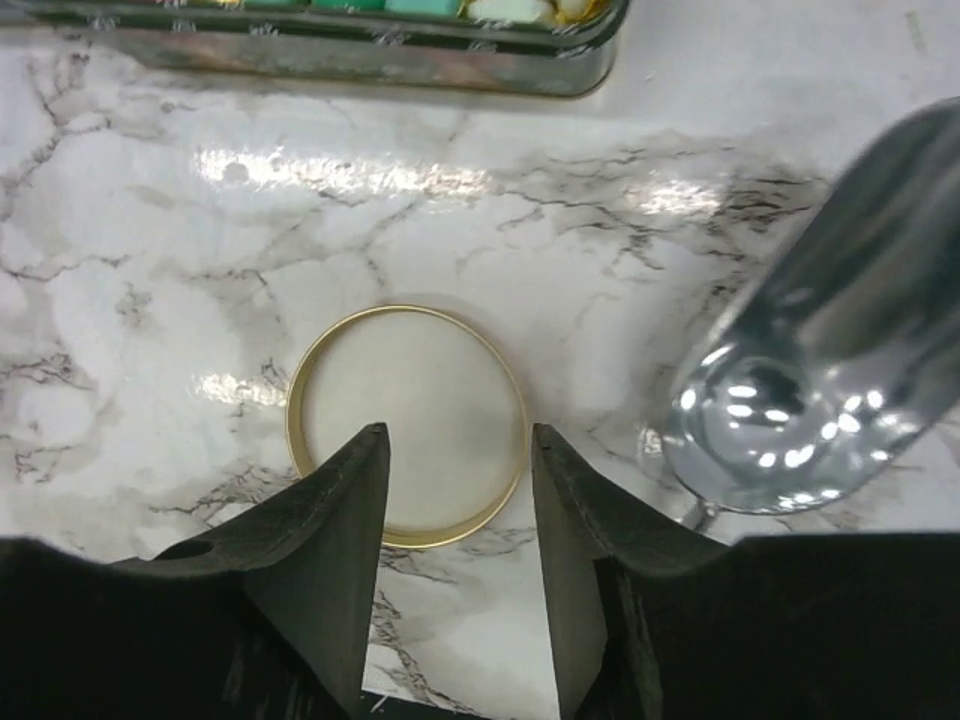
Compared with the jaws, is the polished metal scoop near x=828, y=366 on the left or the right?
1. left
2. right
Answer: 2
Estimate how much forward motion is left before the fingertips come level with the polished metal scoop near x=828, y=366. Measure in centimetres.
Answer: 0.9 centimetres
